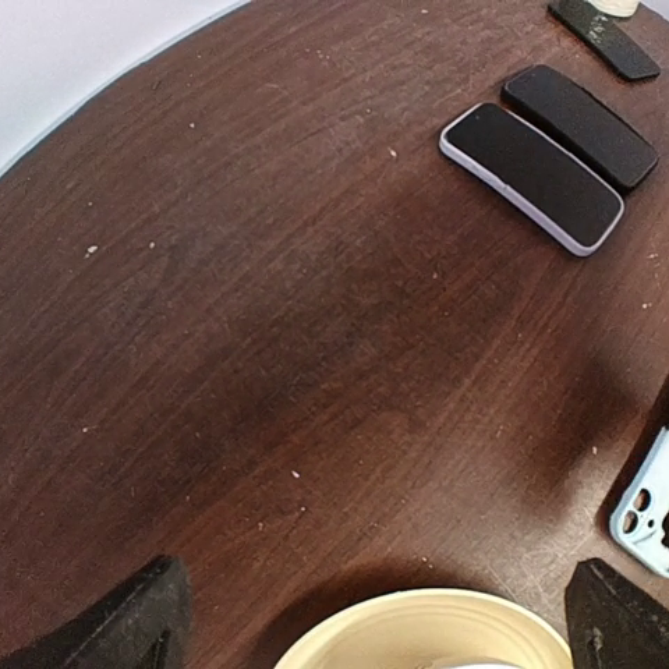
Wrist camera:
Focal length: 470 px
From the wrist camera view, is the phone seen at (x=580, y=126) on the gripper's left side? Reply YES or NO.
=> NO
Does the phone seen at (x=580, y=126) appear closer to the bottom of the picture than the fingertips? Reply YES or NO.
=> NO.
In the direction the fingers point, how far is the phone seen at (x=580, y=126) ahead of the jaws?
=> Roughly 0.346 meters.
